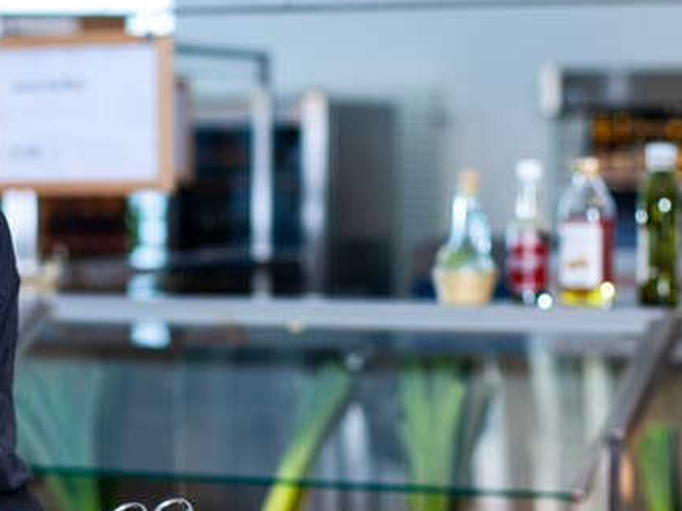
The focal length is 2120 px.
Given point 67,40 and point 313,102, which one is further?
point 313,102

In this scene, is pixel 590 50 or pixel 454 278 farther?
pixel 590 50

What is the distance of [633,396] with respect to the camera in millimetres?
2805

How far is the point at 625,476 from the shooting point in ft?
8.90

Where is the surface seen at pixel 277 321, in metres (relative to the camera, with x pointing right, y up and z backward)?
(-0.10, -0.11, -3.38)

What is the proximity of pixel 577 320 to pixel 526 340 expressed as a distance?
0.15m

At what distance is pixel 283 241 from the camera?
8663 mm

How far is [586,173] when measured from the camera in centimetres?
333

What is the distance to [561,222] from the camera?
336cm

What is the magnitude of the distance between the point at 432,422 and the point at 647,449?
0.31 metres

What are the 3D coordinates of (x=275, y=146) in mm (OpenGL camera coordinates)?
(-263, 439, -8504)

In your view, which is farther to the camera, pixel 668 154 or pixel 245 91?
pixel 245 91

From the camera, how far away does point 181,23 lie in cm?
883

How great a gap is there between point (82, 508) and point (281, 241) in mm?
5577

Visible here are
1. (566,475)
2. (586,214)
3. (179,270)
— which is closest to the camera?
(566,475)

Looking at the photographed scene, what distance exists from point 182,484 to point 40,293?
38.9 inches

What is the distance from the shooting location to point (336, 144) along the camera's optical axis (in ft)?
27.6

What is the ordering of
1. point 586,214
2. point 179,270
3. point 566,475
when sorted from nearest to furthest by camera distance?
point 566,475 → point 586,214 → point 179,270

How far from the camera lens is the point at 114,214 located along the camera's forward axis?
804cm

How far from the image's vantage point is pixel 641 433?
292 cm

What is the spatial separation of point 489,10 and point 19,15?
174 inches

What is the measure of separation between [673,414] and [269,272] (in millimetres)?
5227

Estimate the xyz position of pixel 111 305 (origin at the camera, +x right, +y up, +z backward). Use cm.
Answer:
(-37, -8, -344)
